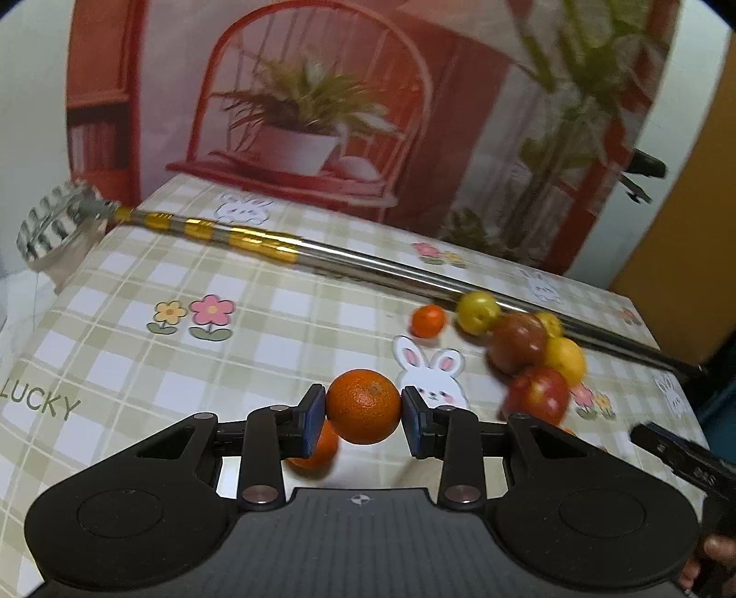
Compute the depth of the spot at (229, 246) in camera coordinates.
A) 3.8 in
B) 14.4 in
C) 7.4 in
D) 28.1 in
B
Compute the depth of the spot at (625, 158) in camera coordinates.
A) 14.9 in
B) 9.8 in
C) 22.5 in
C
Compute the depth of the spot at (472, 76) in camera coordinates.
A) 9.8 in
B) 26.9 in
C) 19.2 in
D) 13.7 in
C
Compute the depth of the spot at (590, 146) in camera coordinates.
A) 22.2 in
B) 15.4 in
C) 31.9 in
A
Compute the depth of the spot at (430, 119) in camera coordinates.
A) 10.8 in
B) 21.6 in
B
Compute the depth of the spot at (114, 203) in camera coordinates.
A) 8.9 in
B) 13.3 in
B
